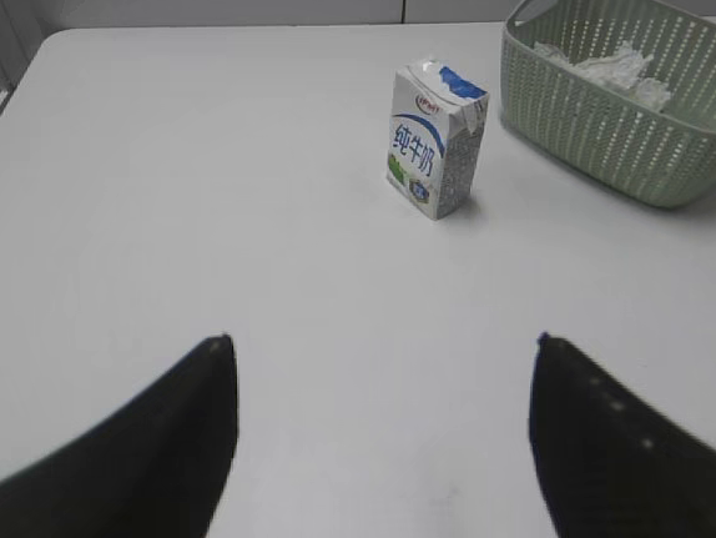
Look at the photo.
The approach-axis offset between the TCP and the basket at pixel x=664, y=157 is 34.6 cm.
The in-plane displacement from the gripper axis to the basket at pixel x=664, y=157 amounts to 21.2 cm right and 4.4 cm down.
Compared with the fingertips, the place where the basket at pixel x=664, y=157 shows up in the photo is higher.
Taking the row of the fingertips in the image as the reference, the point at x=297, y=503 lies below it.
